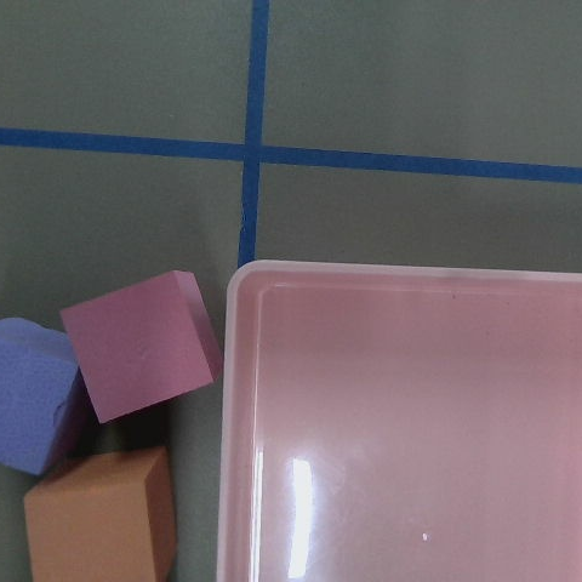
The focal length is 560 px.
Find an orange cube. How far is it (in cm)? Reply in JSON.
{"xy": [101, 515], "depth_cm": 28.1}
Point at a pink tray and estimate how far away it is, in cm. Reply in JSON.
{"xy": [458, 424], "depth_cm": 35.1}
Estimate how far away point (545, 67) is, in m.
0.353
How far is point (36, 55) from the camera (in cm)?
33.0
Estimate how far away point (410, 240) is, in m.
0.349
